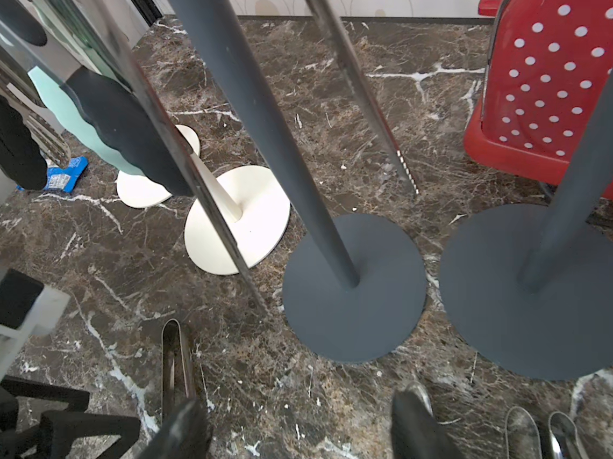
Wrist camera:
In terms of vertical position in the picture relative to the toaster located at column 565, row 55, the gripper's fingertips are further down.
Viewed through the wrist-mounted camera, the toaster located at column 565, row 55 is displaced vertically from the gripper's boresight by 6.6 cm up.
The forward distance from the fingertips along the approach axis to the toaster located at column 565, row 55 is 19.3 cm.
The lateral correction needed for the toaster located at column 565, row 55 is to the right.
